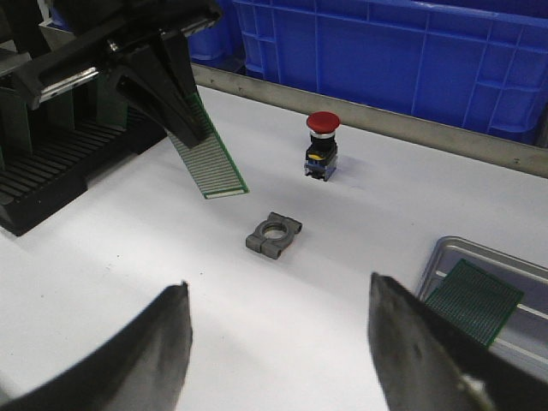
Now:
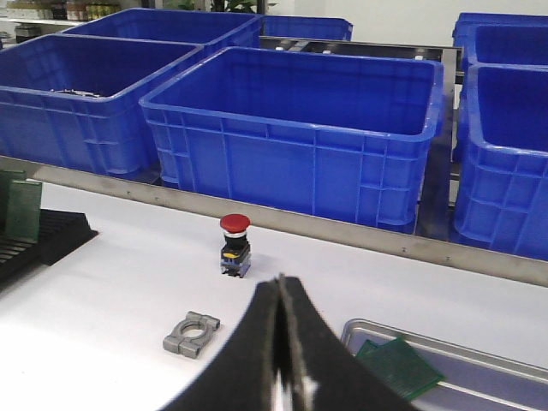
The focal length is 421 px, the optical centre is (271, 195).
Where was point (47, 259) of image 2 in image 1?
[136, 147]
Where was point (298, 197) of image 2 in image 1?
[396, 94]
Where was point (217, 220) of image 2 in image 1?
[303, 116]
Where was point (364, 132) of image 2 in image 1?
[493, 14]
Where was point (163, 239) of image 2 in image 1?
[246, 133]
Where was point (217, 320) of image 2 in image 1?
[299, 224]
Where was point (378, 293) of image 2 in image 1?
[480, 209]
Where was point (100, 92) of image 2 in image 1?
out of view
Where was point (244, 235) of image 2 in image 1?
[332, 136]
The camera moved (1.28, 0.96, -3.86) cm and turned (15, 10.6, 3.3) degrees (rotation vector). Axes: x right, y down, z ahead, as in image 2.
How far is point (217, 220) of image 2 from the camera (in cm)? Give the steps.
Same point in image 1: (303, 116)
Lens distortion: small
With the camera's turn undone = (303, 116) rotated by (-15, -10.6, -3.3) degrees = (223, 228)
Shift in y = 228 − 220 = 8 px, too small to triangulate
Estimated depth ≈ 67.6 cm
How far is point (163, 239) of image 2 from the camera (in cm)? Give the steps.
Same point in image 1: (246, 133)
Lens distortion: small
With the camera's turn undone = (246, 133) rotated by (-15, -10.6, -3.3) degrees = (165, 248)
Shift in y = 248 − 239 = 9 px, too small to triangulate
Estimated depth ≈ 62.5 cm
